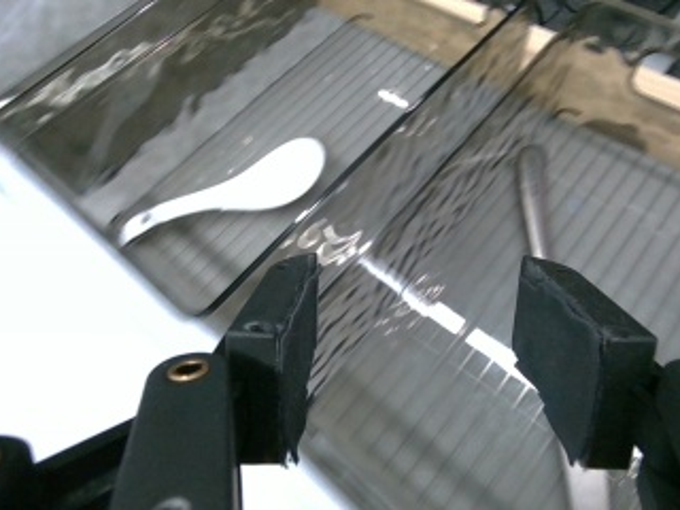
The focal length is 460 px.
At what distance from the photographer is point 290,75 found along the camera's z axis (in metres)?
0.350

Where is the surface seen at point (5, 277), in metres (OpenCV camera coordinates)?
(-0.210, 0.014, 0.304)

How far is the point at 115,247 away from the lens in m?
0.293

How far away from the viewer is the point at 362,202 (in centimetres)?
22.5

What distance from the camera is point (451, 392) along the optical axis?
0.731 feet

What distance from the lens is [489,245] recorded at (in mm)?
256

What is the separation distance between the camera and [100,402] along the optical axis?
253mm

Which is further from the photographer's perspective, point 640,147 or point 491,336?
point 640,147

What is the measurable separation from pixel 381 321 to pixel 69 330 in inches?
7.17

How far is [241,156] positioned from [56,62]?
21.3 cm

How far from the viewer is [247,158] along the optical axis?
31.5cm

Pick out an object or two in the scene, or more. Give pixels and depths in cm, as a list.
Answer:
- white spoon (241, 190): 28.5 cm
- metal utensil (532, 209): 26.2 cm

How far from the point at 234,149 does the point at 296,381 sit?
0.268m

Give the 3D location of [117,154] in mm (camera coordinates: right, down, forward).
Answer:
(-151, -69, 325)

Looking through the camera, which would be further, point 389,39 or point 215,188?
point 389,39

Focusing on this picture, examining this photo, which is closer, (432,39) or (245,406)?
(245,406)

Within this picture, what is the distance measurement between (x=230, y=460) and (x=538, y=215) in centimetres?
24.7

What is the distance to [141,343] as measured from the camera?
26.5 centimetres
